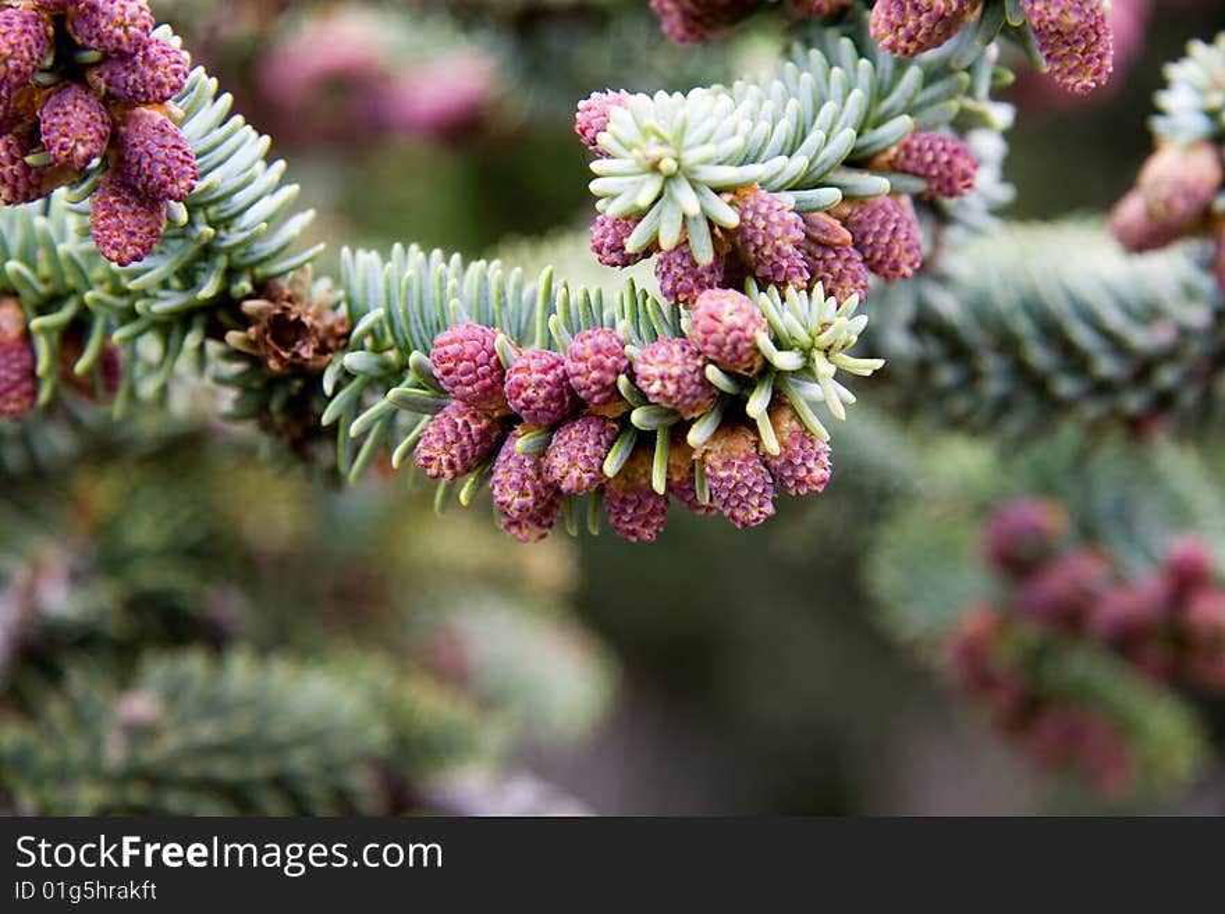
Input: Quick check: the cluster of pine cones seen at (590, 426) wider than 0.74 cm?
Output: Yes
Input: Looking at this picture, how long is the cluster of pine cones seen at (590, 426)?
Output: 3.7 cm
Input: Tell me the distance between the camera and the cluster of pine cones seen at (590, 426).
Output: 17.2 cm
